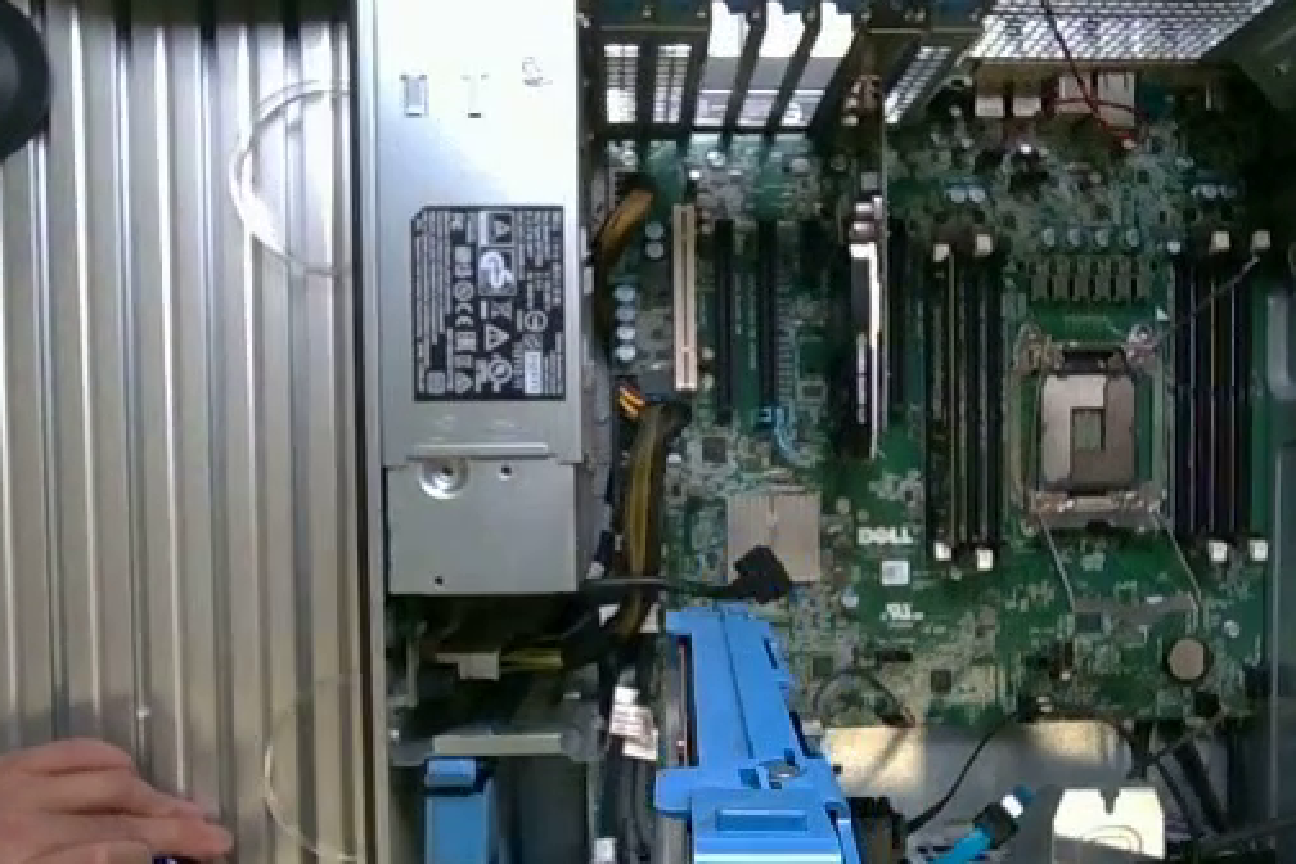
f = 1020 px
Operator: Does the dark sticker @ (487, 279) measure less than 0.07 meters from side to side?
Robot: Yes
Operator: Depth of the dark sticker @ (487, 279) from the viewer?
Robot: 0.335 meters
